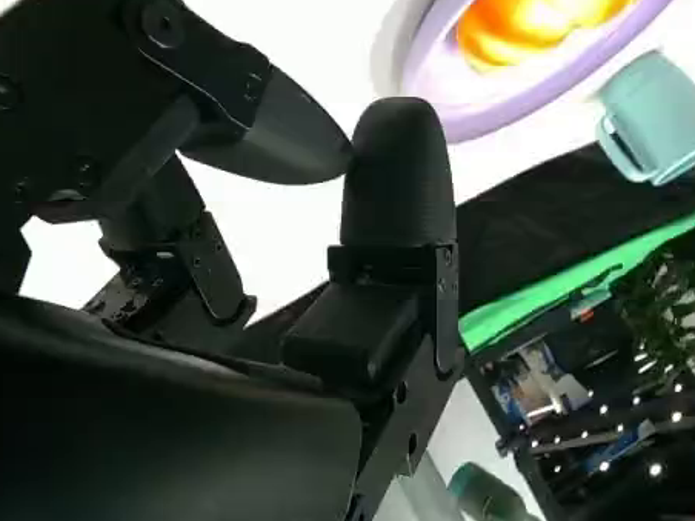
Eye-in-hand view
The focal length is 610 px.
**the camera and pixel (654,305) more than 530 cm apart?**
No.

**the camera and the teal mug @ (655,120) more than 110 cm apart?**
No.

**the camera and the lavender plate @ (435,80) more than 10 cm apart?**
Yes.

